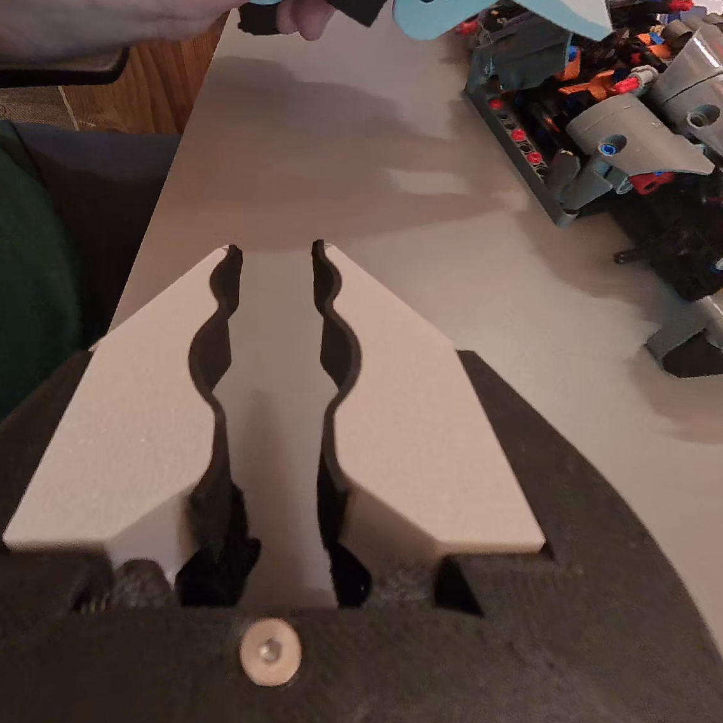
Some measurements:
> Give me the range from the camera to point (x=671, y=328). Answer in millimetres.
200
> What's the distance to point (x=131, y=640) from the camera position (millimetres)?
51
> Estimate depth: point (x=35, y=545). Answer in millimetres.
60
> Give the depth of point (x=436, y=127) relative to the camera. Answer in millimetres.
258
> Give me the depth of point (x=441, y=570). Answer in millimetres.
69
> what is distance of point (x=63, y=203) to the camera
Answer in millimetres.
269
> Guess how far point (x=556, y=662) is from the lens. Answer in millimetres.
57
